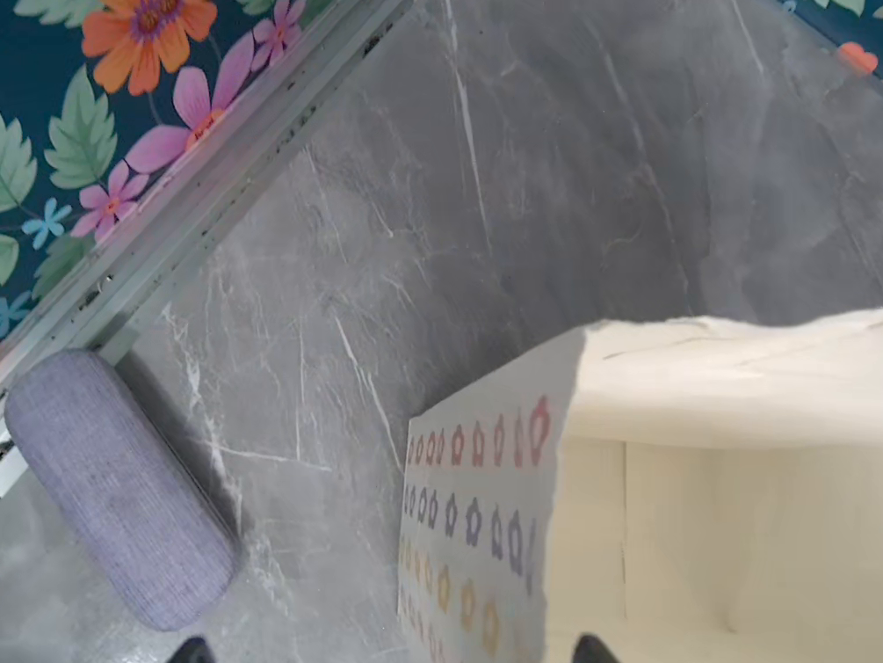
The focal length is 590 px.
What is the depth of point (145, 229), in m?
0.424
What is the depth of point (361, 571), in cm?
35.2
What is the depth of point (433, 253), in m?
0.398
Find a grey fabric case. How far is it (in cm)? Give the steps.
Location: (141, 513)
Opposite edges: (34, 368), (207, 607)
Size in pixels = √((207 - 34)² + (607 - 368)²) = 295 px
Real size ≈ 15.4 cm
Distance = focal length · real size / size in pixels = 590 · 15.4 / 295 = 30.8 cm
